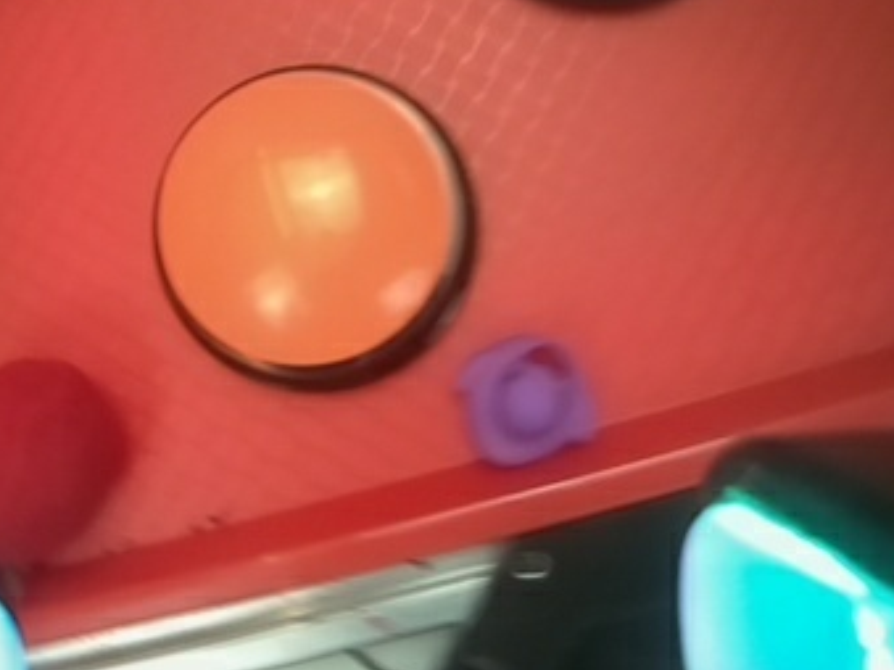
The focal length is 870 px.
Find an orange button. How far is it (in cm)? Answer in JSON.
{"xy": [317, 204], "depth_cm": 21.2}
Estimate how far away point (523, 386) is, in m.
0.218
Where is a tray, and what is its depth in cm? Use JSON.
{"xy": [890, 178], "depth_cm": 22.9}
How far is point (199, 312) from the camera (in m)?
0.213
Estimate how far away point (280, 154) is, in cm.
21.3
